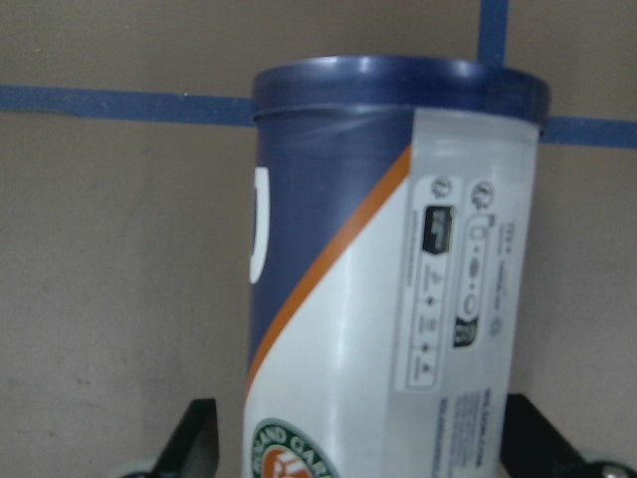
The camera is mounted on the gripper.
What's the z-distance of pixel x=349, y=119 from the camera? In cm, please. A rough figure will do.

10 cm

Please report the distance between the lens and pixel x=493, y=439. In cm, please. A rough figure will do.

11 cm

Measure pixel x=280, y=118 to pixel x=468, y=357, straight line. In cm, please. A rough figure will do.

7 cm

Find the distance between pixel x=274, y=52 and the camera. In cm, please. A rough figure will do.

16 cm

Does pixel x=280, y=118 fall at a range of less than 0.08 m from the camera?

no

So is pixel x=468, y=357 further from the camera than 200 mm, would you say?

no

